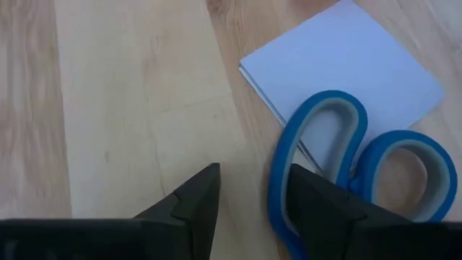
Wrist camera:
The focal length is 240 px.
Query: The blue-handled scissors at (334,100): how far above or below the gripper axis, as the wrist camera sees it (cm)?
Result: up by 3.3 centimeters
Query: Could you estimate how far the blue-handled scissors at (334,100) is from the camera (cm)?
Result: roughly 9.8 centimeters
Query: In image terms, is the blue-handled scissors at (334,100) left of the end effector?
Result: no
